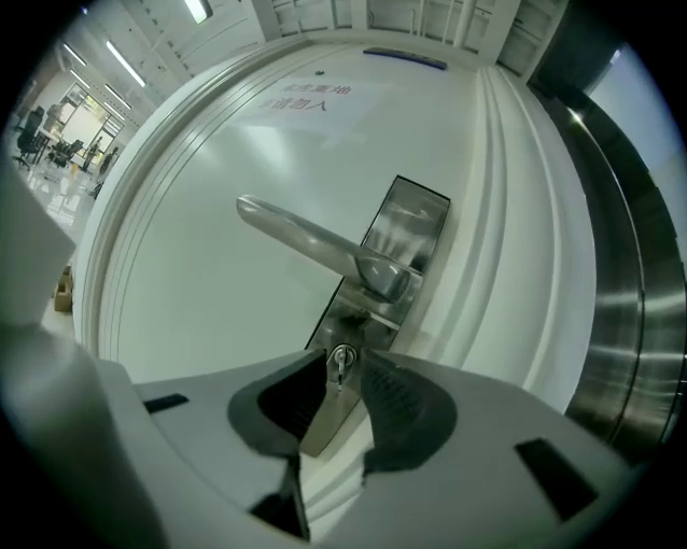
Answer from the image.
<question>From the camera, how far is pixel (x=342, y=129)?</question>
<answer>19 cm.</answer>
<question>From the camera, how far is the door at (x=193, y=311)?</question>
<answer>16 cm.</answer>
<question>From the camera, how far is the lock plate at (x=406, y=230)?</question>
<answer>15 cm.</answer>
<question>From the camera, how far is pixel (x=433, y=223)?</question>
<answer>15 cm.</answer>
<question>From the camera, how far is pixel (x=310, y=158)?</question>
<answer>19 cm.</answer>
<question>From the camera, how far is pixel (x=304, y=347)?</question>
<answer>14 cm.</answer>
